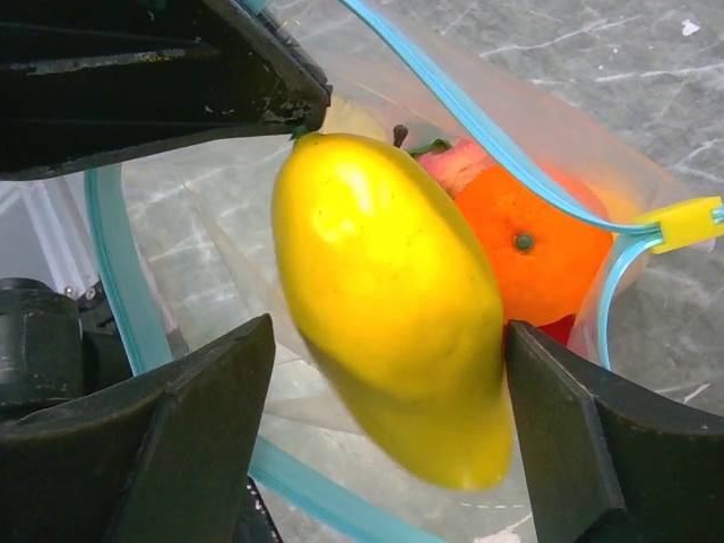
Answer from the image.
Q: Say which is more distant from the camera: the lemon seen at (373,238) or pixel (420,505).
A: pixel (420,505)
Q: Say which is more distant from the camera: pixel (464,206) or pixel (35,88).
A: pixel (464,206)
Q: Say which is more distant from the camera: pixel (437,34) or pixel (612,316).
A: pixel (437,34)
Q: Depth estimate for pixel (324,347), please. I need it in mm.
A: 138
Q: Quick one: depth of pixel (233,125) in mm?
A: 127
